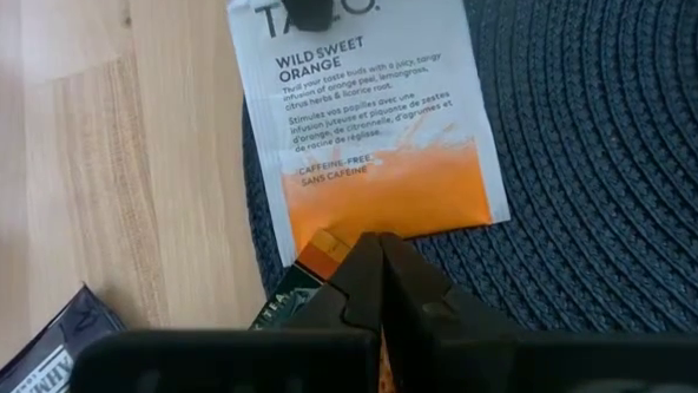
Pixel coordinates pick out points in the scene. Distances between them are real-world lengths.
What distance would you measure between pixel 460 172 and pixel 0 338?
0.148 meters

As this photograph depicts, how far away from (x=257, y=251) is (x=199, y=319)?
2.6 cm

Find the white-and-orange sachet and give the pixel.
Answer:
(364, 117)

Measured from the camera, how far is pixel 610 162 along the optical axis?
10.6 cm

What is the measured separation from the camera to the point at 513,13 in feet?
0.396

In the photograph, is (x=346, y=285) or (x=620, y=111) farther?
(x=620, y=111)

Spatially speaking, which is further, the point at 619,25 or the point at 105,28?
the point at 105,28

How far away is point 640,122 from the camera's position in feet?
0.353

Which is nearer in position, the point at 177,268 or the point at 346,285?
the point at 346,285

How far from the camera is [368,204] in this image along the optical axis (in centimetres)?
10.8

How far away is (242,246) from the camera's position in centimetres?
11.4

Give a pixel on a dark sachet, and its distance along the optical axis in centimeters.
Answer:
(52, 353), 10.9 centimeters

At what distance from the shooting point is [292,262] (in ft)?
0.350

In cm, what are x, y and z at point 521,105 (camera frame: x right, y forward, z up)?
(5.1, 11.3, 2.7)

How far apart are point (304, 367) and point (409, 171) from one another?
8.0 cm

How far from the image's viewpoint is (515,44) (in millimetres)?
118

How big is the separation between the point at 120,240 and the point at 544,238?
0.126m

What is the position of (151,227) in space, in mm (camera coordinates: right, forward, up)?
(-62, 120, -10)

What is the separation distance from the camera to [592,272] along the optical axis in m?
0.099
